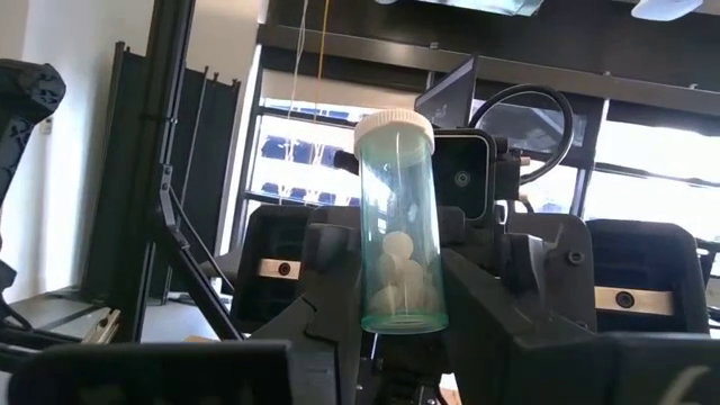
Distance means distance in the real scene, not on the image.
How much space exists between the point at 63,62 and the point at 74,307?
1.559m

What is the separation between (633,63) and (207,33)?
3742 millimetres

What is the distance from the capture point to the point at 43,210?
2308mm

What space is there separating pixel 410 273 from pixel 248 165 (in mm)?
3547

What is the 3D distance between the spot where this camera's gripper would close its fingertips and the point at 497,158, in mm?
113

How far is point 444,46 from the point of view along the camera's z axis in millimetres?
3359

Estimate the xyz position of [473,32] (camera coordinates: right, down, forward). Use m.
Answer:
(0.977, -1.578, 3.337)

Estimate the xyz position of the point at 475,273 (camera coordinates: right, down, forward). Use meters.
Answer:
(0.026, 0.017, 0.087)

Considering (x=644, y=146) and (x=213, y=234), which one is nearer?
(x=213, y=234)

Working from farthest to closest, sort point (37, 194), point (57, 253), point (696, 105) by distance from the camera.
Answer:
1. point (696, 105)
2. point (57, 253)
3. point (37, 194)

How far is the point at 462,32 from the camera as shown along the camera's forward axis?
3344 millimetres

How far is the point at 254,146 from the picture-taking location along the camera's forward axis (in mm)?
3456

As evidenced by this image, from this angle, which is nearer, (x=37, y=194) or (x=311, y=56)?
(x=37, y=194)

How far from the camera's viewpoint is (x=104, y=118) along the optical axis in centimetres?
255.9

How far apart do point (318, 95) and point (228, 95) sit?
0.908 metres

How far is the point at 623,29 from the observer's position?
323.1 centimetres

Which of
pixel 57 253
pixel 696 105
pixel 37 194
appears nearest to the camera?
pixel 37 194

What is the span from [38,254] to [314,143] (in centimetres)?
216.9

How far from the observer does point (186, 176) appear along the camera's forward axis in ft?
8.717

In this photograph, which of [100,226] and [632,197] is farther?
[632,197]

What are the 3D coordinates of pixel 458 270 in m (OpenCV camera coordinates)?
(0.022, 0.016, 0.089)

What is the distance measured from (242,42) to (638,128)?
3685mm

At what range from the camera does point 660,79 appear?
3209mm

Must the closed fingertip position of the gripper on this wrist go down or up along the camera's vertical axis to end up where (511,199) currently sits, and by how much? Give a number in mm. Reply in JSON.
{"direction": "up", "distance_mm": 21}

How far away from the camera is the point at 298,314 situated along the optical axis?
0.067m

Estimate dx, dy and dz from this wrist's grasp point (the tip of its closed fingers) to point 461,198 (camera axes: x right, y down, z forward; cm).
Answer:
(4.0, -2.1, 8.6)

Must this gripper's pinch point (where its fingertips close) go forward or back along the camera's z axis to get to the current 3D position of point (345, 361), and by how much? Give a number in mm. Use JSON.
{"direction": "back", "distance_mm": 40}
